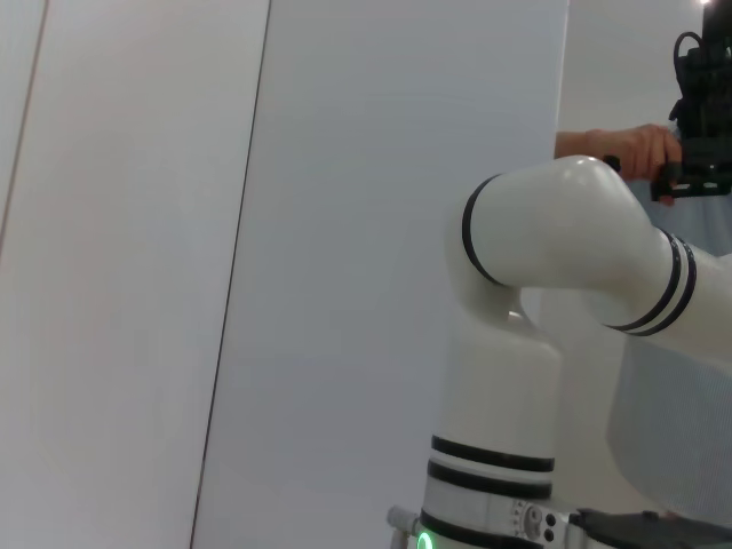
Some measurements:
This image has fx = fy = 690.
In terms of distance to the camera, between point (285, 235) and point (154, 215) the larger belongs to point (285, 235).
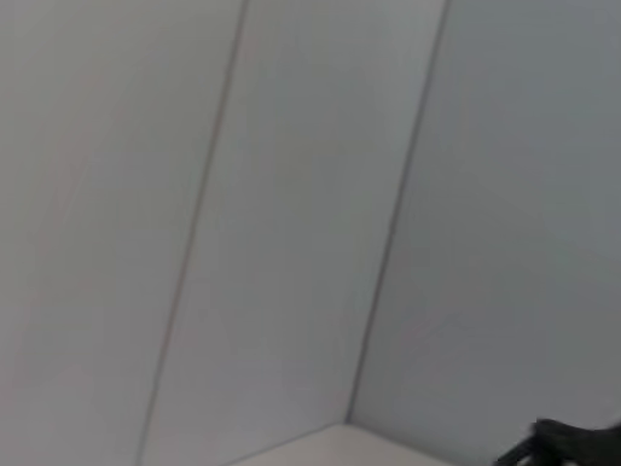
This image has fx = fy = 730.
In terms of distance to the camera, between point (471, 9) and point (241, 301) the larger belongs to point (471, 9).
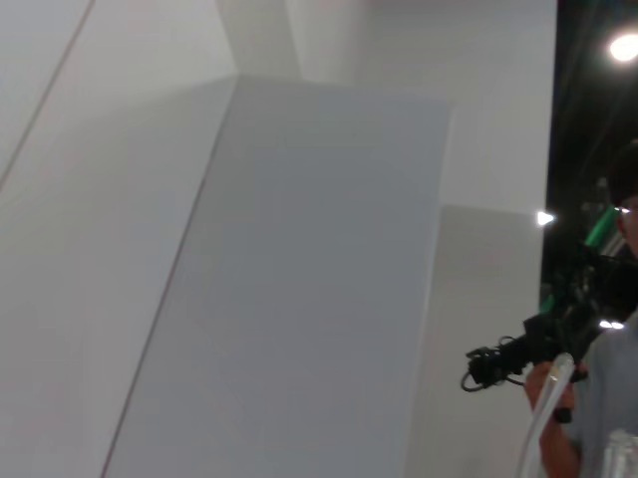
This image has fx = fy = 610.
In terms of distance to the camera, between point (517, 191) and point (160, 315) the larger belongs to point (517, 191).
